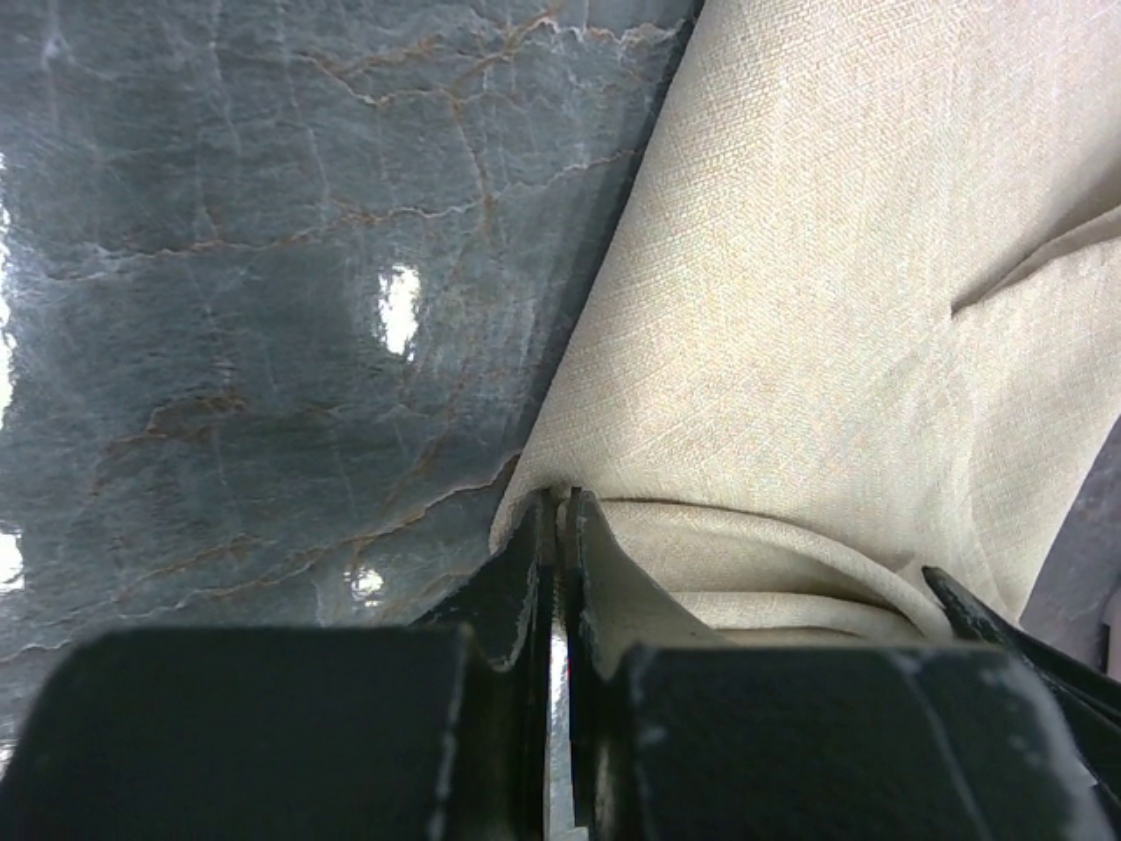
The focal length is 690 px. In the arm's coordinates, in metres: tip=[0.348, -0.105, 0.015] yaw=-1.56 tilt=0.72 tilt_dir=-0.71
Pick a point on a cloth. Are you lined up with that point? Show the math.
Cloth: pixel (838, 377)
Going straight down, the gripper lands at: (554, 501)
Offset right in the image ≈ 0.086 m
Offset up in the image ≈ 0.016 m
Image right, in the arm's axes = (cos(yaw), sin(yaw)) = (cos(-1.56), sin(-1.56)) = (0.011, -1.000)
Image up, in the arm's axes = (-sin(yaw), cos(yaw)) = (1.000, 0.011)
Move = offset right × image right + offset up × image up = 0.086 × (0.011, -1.000) + 0.016 × (1.000, 0.011) = (0.017, -0.086) m
New position = tip + move = (0.348, -0.105) + (0.017, -0.086) = (0.365, -0.191) m
Distance to move = √(0.017² + (-0.086)²) = 0.088 m
Lined up (within 0.02 m)? 0.088 ≥ 0.02, so no
